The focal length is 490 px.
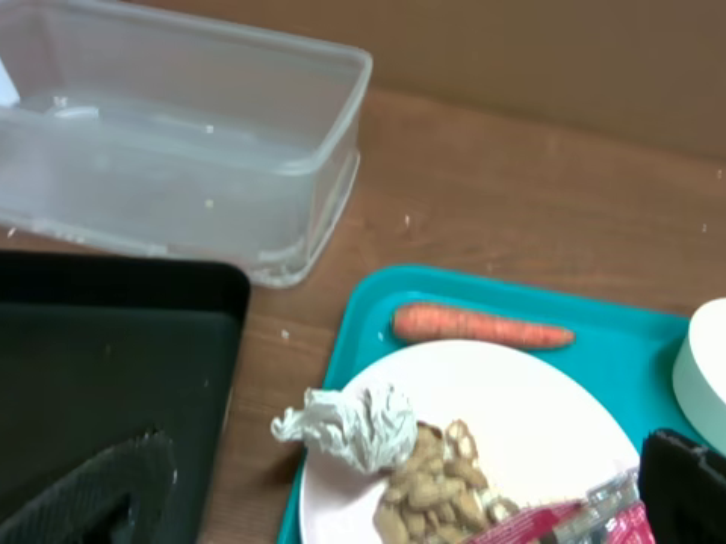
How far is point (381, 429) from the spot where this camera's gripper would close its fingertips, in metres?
0.14

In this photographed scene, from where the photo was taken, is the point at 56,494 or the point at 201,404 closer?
the point at 56,494

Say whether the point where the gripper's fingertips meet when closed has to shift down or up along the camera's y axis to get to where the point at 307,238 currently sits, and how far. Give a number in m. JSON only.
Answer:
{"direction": "up", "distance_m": 0.057}

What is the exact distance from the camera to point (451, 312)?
0.32 m

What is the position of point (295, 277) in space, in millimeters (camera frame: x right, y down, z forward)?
(-48, 4, 364)

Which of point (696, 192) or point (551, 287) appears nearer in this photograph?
point (551, 287)

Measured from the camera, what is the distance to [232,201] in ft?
1.03

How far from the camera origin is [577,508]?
0.23 meters

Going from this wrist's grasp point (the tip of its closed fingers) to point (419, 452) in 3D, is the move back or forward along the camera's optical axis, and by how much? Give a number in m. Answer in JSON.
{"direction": "forward", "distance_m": 0.164}

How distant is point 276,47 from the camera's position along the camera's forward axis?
0.42 metres

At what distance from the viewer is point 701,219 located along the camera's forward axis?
45.5cm

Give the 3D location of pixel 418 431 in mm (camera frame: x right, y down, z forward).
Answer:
(31, 89, 272)

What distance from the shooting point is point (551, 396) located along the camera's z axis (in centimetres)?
29.4

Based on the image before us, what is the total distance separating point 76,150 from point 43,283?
85mm

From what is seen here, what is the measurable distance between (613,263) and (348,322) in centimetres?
23.9

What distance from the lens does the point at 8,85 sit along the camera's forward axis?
0.44 m

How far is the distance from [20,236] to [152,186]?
5.07 inches

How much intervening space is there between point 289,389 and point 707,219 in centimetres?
43.3

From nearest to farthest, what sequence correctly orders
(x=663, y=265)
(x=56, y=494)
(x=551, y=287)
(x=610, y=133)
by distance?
(x=56, y=494)
(x=551, y=287)
(x=663, y=265)
(x=610, y=133)

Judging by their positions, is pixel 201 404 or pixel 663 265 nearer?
pixel 201 404

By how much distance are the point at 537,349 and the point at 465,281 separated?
0.07 meters

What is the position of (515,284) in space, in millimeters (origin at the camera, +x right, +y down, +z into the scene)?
(114, 10, 360)

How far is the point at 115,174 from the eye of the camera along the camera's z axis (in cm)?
32.4

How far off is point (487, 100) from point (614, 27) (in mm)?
152

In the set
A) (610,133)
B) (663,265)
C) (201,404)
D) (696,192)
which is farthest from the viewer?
(610,133)

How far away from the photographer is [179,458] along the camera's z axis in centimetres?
26.9

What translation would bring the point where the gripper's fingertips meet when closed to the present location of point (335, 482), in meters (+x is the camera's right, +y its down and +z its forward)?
(-0.022, 0.072, 0.154)
